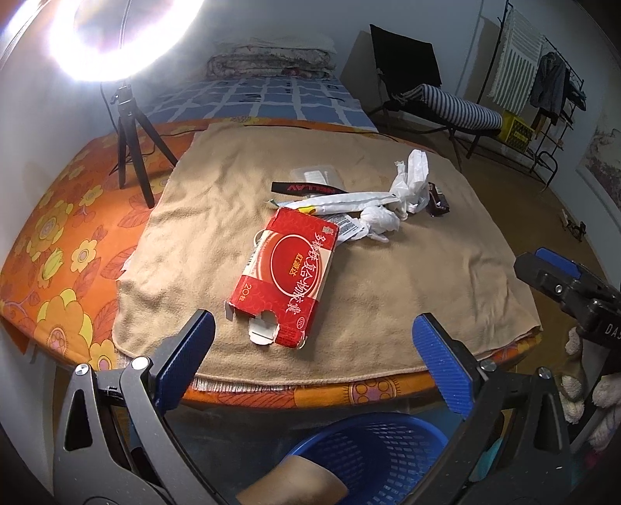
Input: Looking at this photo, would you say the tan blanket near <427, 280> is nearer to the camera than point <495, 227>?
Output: Yes
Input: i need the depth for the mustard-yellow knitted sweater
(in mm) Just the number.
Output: Not in this picture
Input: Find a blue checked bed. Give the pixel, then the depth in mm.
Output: <264, 101>, 764 millimeters
